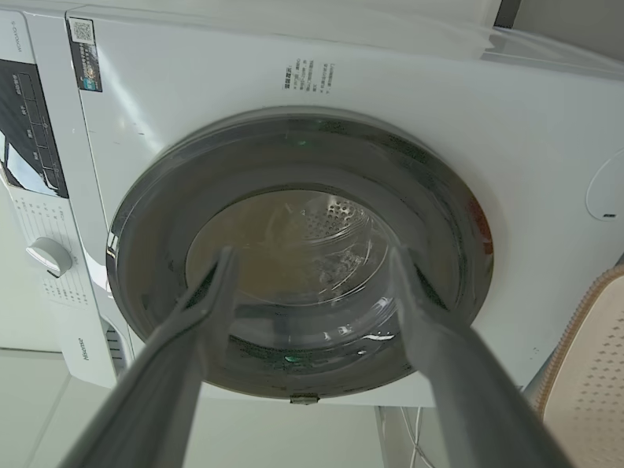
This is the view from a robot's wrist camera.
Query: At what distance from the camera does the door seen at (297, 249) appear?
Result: 0.581 metres.
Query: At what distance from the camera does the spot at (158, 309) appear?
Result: 0.528 metres.
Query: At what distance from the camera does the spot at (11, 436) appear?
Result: 1.549 metres.
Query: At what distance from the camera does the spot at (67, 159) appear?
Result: 0.438 metres.
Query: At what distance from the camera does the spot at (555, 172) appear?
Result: 0.458 metres.
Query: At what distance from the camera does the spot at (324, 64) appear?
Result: 0.377 metres.
